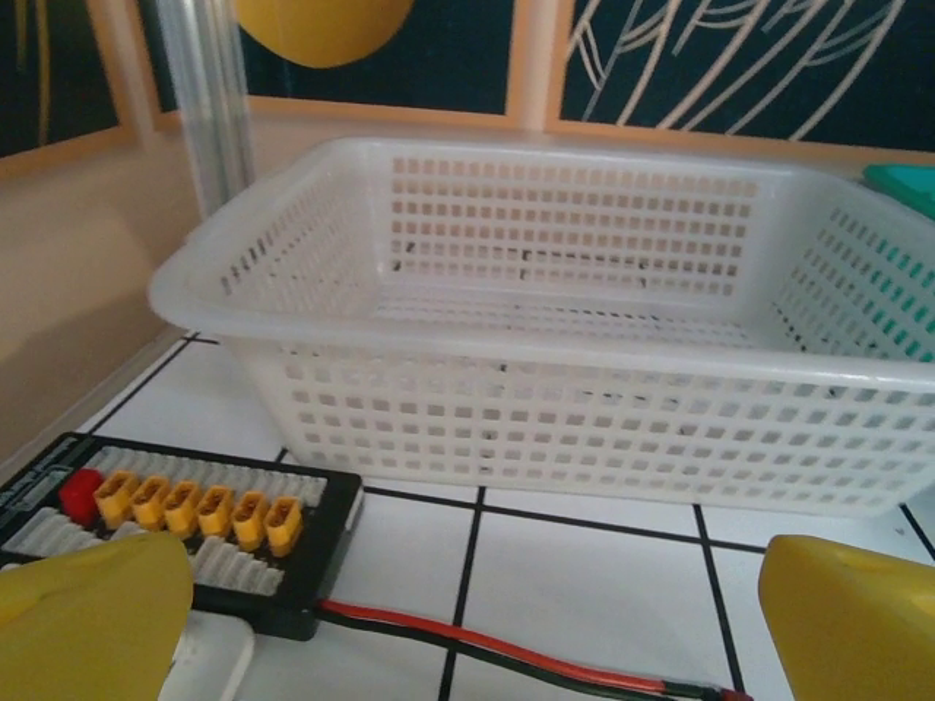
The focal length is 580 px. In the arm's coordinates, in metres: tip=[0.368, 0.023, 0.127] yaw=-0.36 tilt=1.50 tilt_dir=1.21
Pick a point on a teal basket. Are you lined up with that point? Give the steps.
Teal basket: at (900, 183)
Going straight down, the gripper lands: below the picture
Gap right in the picture ≈ 0.277 m
Gap up in the picture ≈ 0.311 m
Picture right, in the arm's axes = (cos(yaw), sin(yaw)) = (cos(-0.36), sin(-0.36)) = (0.936, -0.352)
Picture up, in the arm's axes = (-sin(yaw), cos(yaw)) = (0.352, 0.936)
Move = gap right × picture right + gap up × picture up = 0.277 × (0.936, -0.352) + 0.311 × (0.352, 0.936) = (0.369, 0.194) m
Goal = tip + move = (0.368, 0.023) + (0.369, 0.194) = (0.737, 0.217) m
Distance to move = √(0.369² + 0.194²) = 0.417 m
Lined up (within 0.02 m)? 0.417 ≥ 0.02, so no
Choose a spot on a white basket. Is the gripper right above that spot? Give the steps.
White basket: at (599, 322)
Going straight down, the gripper lands: below the picture
Gap right in the picture ≈ 0.095 m
Gap up in the picture ≈ 0.290 m
Picture right, in the arm's axes = (cos(yaw), sin(yaw)) = (cos(-0.36), sin(-0.36)) = (0.936, -0.352)
Picture up, in the arm's axes = (-sin(yaw), cos(yaw)) = (0.352, 0.936)
Move = gap right × picture right + gap up × picture up = 0.095 × (0.936, -0.352) + 0.290 × (0.352, 0.936) = (0.191, 0.238) m
Goal = tip + move = (0.368, 0.023) + (0.191, 0.238) = (0.559, 0.261) m
Distance to move = √(0.191² + 0.238²) = 0.305 m
Lined up (within 0.02 m)? 0.305 ≥ 0.02, so no
